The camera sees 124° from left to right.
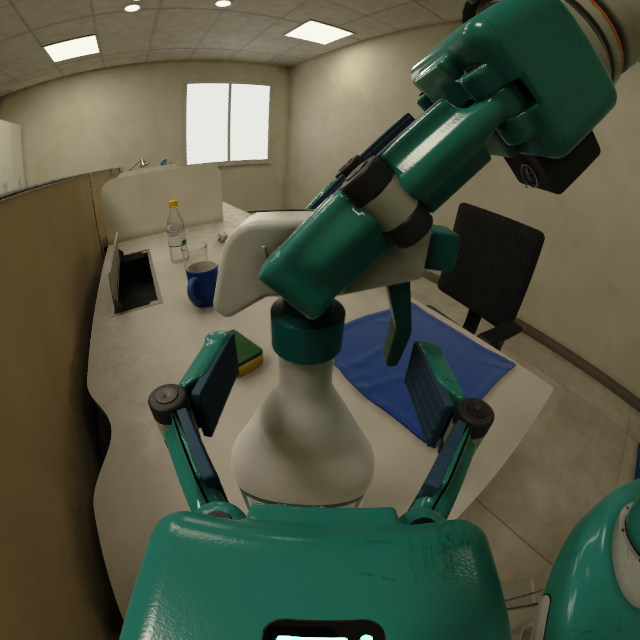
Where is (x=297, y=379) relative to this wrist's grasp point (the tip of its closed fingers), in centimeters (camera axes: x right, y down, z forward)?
(-1.2, 0.7, -0.1)

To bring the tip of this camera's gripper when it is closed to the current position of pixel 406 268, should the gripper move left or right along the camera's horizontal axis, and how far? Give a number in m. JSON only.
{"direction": "right", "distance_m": 0.030}

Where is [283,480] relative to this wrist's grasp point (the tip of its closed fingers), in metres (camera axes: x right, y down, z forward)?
(-0.024, 0.080, 0.031)

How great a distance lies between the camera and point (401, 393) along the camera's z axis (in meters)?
0.474

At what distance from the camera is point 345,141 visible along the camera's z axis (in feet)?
10.460

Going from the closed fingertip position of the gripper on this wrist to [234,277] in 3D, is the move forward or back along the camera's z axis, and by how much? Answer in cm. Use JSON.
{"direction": "back", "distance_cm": 2.6}

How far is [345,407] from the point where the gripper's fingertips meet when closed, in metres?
0.045

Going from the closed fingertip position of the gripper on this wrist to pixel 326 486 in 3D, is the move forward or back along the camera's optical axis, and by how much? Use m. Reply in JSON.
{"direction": "forward", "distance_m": 0.033}

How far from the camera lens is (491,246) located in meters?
1.027

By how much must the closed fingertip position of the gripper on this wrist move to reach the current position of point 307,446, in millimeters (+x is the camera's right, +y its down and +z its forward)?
(-8, 48, 17)

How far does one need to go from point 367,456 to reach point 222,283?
141 mm

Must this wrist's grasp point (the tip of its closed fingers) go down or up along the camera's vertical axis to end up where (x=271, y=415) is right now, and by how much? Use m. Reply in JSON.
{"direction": "down", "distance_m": 0.030}

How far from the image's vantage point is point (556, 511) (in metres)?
0.819

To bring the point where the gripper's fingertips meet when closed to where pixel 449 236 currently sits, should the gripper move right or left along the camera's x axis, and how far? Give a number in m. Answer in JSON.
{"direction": "right", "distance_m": 0.048}

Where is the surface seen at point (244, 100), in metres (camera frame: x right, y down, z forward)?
(-1.135, -3.300, 3.497)

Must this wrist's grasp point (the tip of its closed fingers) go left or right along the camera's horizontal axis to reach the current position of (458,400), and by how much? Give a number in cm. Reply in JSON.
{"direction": "right", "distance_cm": 5.0}

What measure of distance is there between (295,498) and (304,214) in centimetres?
17.3

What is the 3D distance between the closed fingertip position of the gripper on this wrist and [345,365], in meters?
0.401

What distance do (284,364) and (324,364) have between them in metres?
0.018

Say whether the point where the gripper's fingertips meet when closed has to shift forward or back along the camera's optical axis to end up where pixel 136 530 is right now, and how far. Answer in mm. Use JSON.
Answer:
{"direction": "forward", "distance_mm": 108}
